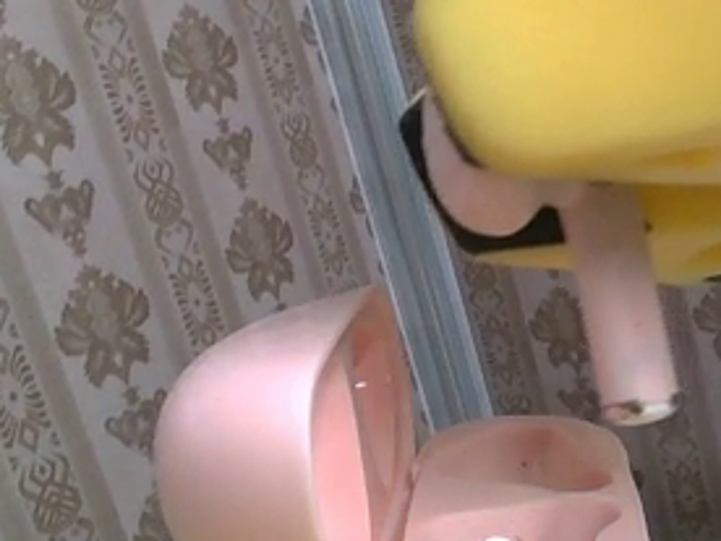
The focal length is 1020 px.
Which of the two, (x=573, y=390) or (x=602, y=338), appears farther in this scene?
(x=573, y=390)

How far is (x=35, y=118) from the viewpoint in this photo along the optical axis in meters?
0.606

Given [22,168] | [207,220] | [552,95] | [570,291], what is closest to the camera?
[552,95]

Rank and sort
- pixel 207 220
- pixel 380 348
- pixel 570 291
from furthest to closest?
pixel 570 291
pixel 207 220
pixel 380 348

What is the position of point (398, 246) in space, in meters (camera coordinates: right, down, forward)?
(0.033, -0.019, 0.836)

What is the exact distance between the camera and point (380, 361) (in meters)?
0.092

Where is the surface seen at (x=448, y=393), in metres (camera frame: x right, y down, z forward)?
(0.076, 0.104, 0.863)

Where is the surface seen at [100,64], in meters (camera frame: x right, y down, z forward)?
(-0.155, -0.125, 0.644)

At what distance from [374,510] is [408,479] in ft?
0.037

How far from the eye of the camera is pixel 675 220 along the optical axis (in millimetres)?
81

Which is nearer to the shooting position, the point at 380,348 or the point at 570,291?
the point at 380,348

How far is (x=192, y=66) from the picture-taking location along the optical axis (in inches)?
27.53

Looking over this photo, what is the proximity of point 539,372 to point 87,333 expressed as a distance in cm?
37.2

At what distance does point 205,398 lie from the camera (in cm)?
7.2

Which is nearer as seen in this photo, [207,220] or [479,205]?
[479,205]

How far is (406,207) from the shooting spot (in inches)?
32.52

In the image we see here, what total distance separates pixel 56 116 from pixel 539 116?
1.926 feet

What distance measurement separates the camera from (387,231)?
0.833 meters

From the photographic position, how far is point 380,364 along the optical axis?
9.1cm

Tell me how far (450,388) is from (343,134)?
230 millimetres

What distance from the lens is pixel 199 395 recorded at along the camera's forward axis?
7.3 centimetres

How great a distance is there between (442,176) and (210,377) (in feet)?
0.076

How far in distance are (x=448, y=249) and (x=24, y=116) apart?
0.357 m
